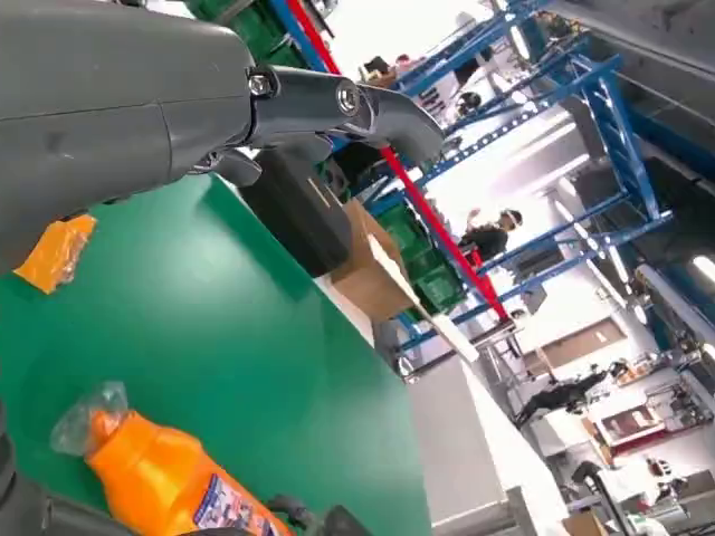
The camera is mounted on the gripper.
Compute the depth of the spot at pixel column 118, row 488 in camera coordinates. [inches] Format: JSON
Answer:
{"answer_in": 13.0}
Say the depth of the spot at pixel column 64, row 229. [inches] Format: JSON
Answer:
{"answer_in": 17.9}
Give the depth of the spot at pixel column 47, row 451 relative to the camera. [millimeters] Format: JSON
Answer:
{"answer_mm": 338}
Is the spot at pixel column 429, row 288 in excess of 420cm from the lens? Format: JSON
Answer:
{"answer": false}
